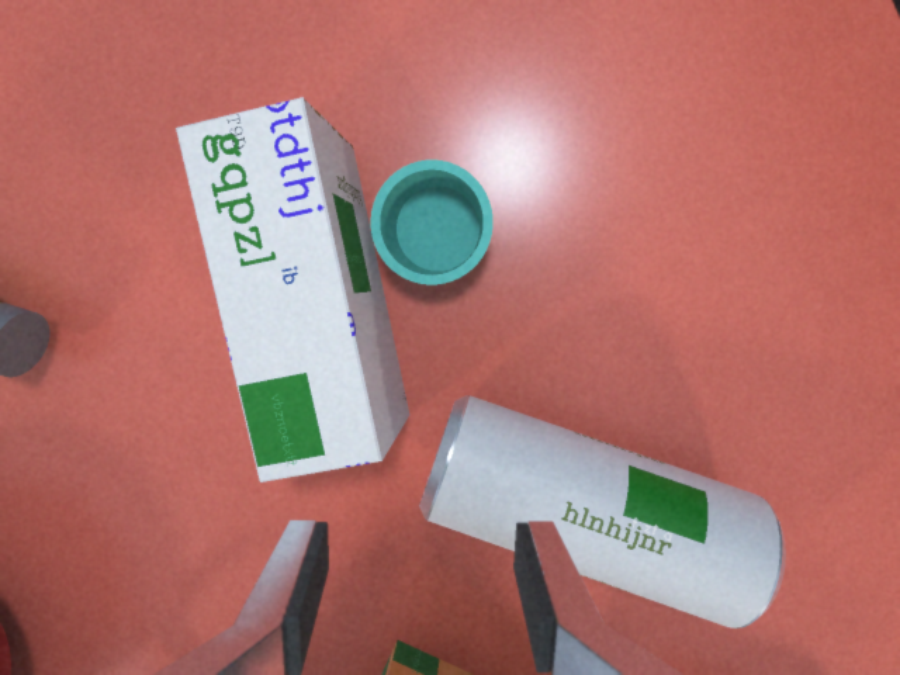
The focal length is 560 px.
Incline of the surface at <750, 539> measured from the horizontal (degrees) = 35°
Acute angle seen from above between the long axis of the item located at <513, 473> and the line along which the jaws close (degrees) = 17°
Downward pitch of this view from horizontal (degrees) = 83°
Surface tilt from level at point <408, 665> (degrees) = 90°
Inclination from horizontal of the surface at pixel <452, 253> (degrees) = 0°
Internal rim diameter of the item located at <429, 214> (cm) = 4cm
